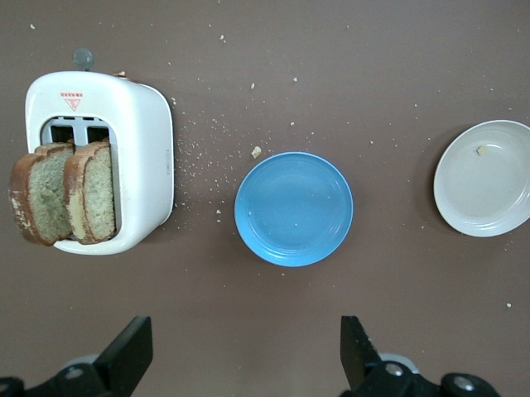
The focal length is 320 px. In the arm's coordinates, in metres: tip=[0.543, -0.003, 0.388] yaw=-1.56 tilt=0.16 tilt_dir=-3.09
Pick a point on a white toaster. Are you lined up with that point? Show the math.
White toaster: at (137, 158)
Going straight down, the gripper lands at: (260, 182)
Error right in the image: about -0.144 m
Error up in the image: about 0.060 m
Image right, in the arm's axes = (cos(yaw), sin(yaw)) = (cos(-1.56), sin(-1.56)) = (0.011, -1.000)
Image up, in the arm's axes = (-sin(yaw), cos(yaw)) = (1.000, 0.011)
Move = error right * image right + error up * image up = -0.144 * (0.011, -1.000) + 0.060 * (1.000, 0.011) = (0.058, 0.145) m
New position = tip + move = (0.543, -0.003) + (0.058, 0.145) = (0.601, 0.142) m
Distance to move = sqrt(0.058^2 + 0.145^2) = 0.156 m
Lined up (within 0.02 m)? 0.156 >= 0.02, so no
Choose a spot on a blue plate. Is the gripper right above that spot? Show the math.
Blue plate: at (294, 208)
Going straight down, the gripper lands at: (260, 182)
Error right in the image: about 0.057 m
Error up in the image: about -0.049 m
Image right, in the arm's axes = (cos(yaw), sin(yaw)) = (cos(-1.56), sin(-1.56)) = (0.011, -1.000)
Image up, in the arm's axes = (-sin(yaw), cos(yaw)) = (1.000, 0.011)
Move = error right * image right + error up * image up = 0.057 * (0.011, -1.000) + (-0.049) * (1.000, 0.011) = (-0.048, -0.058) m
New position = tip + move = (0.543, -0.003) + (-0.048, -0.058) = (0.495, -0.061) m
Distance to move = sqrt((-0.048)^2 + (-0.058)^2) = 0.075 m
Lined up (within 0.02 m)? 0.075 >= 0.02, so no
